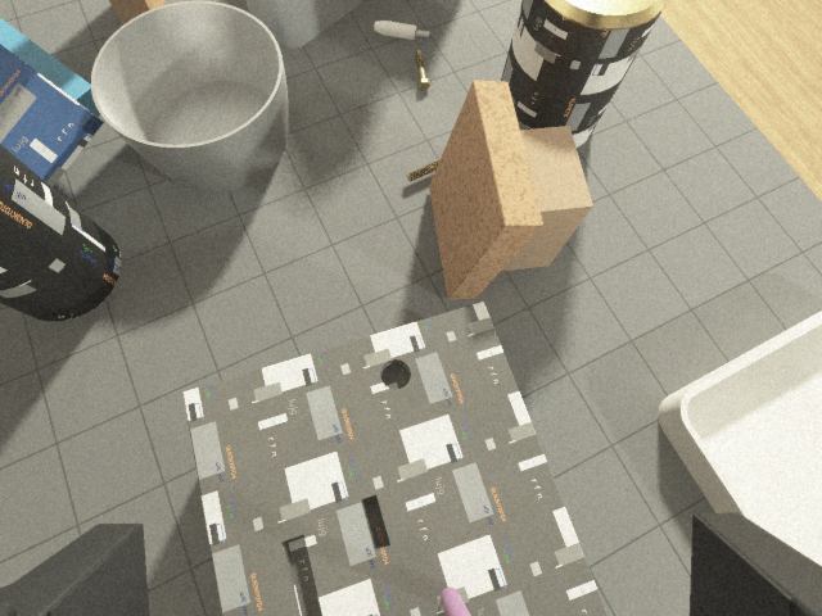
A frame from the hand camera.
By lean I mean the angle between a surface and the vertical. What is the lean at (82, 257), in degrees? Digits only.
0
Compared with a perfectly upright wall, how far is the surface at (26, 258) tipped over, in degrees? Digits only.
0
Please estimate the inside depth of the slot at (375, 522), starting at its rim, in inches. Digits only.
0.4
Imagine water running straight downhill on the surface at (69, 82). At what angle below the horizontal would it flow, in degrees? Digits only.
0
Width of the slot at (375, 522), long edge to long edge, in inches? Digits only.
0.3
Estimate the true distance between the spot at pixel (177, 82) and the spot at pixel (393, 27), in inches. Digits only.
6.4
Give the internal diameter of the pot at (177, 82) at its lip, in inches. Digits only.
4.2
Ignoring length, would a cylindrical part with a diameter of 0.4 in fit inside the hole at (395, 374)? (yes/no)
yes
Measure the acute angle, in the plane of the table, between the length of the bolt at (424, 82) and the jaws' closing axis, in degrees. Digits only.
82
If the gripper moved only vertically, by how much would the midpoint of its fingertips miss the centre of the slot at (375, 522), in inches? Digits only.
0.5
